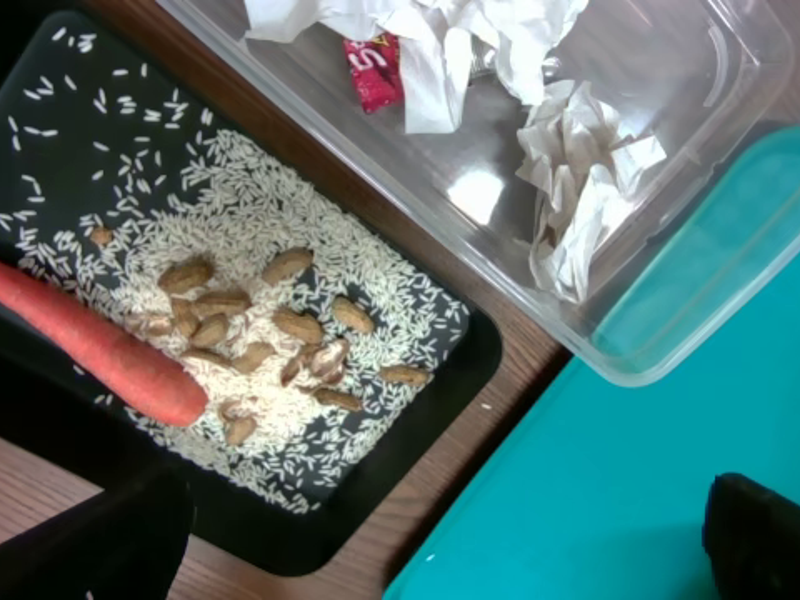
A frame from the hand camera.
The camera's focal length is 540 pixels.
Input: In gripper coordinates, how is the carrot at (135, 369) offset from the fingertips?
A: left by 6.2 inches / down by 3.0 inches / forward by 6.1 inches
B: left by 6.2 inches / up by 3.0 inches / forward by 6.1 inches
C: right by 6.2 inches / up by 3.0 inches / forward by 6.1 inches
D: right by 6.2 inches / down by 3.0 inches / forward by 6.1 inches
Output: A
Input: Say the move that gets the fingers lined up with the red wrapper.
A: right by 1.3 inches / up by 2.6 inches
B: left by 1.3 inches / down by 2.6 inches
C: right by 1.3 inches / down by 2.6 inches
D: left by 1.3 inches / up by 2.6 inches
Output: D
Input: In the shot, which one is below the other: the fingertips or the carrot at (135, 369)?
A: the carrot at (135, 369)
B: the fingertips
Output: B
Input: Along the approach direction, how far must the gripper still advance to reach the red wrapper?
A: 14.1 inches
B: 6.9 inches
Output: B
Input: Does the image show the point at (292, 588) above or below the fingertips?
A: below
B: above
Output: A
